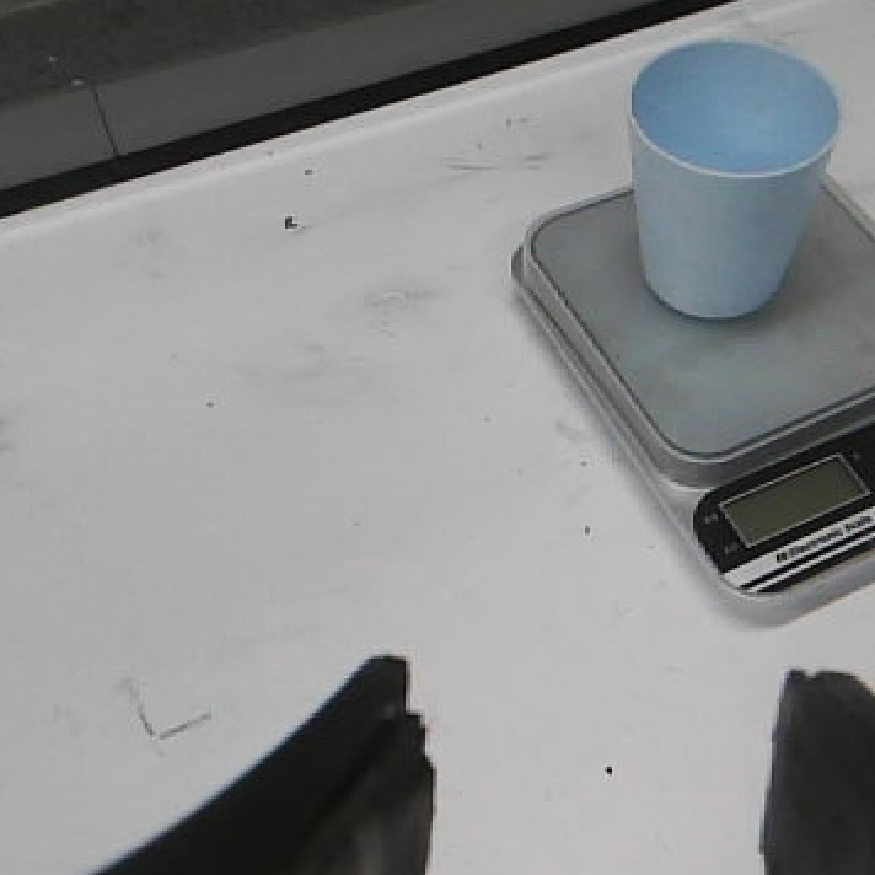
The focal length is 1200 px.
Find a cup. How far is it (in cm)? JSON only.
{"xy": [731, 119], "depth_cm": 45.8}
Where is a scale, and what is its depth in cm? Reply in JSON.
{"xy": [819, 438], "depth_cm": 46.2}
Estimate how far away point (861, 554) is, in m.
0.436
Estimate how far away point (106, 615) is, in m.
0.432
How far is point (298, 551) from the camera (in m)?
0.451
